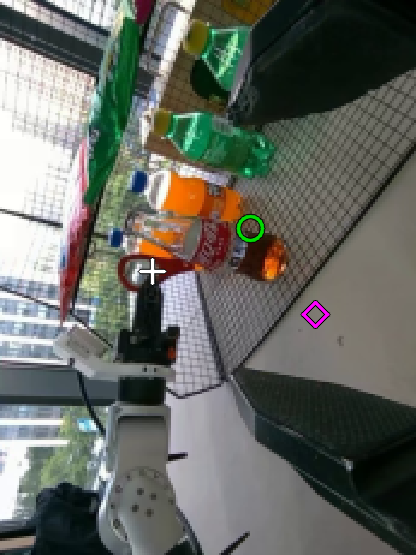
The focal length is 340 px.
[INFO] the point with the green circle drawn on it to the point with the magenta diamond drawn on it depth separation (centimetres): 12.3
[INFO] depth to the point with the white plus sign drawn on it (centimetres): 39.8
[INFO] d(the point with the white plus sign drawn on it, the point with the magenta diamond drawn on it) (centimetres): 18.6
